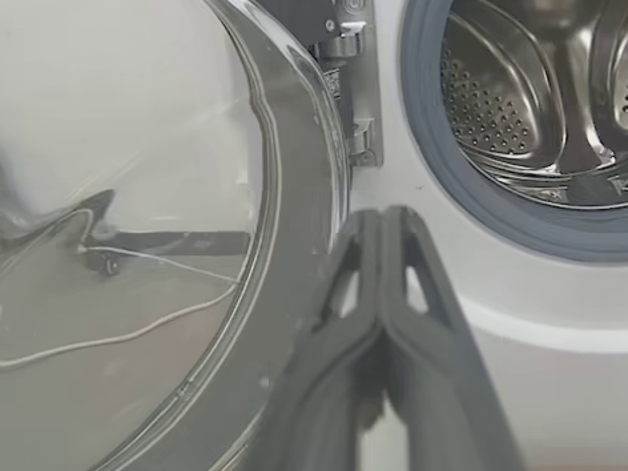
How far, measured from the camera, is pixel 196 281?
389 mm

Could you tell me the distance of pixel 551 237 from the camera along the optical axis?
1.758 feet

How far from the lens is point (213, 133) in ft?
1.17

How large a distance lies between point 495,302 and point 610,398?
0.462 ft

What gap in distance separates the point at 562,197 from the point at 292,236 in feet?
0.91

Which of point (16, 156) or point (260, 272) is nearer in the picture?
point (16, 156)

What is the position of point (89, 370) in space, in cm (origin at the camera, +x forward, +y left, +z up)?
(36.6, 11.5, -7.0)

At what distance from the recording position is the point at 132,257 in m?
0.36

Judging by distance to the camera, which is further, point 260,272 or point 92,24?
point 260,272

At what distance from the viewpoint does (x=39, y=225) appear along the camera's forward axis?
322 mm

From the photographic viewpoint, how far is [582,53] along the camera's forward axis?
2.668ft

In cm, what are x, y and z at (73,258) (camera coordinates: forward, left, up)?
(33.9, 11.6, -1.1)

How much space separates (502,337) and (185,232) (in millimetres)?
316

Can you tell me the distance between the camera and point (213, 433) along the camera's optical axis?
390 millimetres

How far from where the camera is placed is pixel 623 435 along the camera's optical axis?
1.945 ft

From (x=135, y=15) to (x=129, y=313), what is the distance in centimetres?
15.7

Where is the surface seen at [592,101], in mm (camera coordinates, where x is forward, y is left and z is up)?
(826, -372, 179)

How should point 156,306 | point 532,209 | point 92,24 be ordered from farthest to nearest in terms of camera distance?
point 532,209
point 156,306
point 92,24

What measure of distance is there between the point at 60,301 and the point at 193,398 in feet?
0.35

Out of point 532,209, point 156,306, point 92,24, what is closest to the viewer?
point 92,24

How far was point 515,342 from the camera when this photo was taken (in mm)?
565

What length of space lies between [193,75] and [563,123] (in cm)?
65.2
